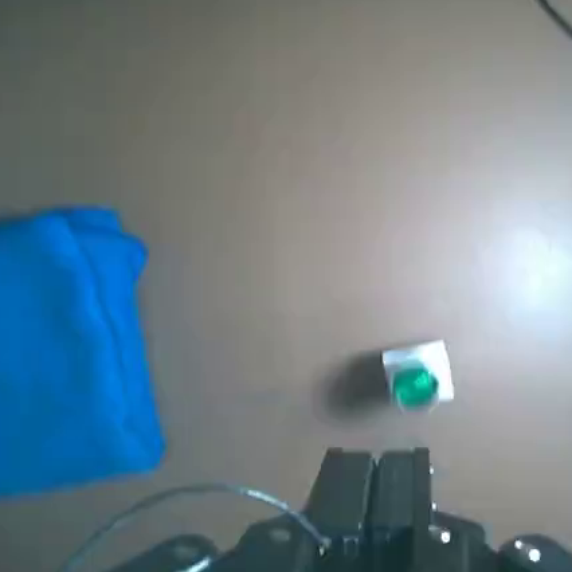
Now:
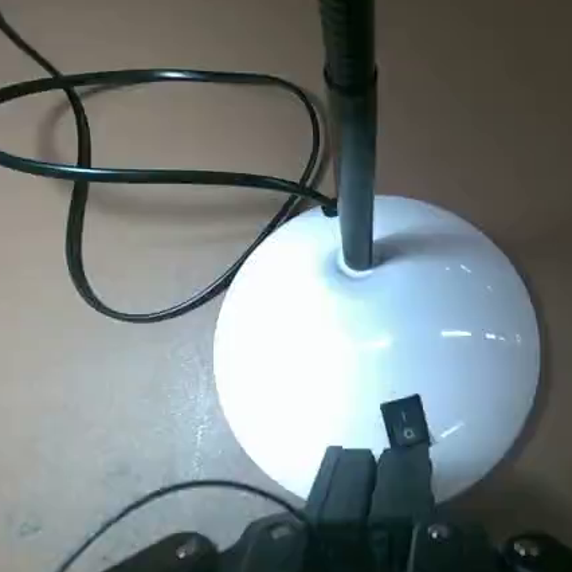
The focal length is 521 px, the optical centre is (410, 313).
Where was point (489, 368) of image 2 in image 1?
out of view
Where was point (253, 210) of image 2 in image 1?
out of view
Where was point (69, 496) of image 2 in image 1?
out of view
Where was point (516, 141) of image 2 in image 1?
out of view
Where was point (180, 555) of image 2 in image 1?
on the gripper
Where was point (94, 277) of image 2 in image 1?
out of view
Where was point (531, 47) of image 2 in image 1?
out of view
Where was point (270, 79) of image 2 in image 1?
out of view
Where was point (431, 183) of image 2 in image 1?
out of view
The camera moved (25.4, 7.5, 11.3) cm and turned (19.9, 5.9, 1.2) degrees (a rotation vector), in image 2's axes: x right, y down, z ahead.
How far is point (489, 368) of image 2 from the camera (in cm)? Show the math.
In image 1: out of view, so can't triangulate
Depth ≈ 22.3 cm
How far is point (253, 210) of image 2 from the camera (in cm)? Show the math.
In image 1: out of view, so can't triangulate
Depth ≈ 24.5 cm
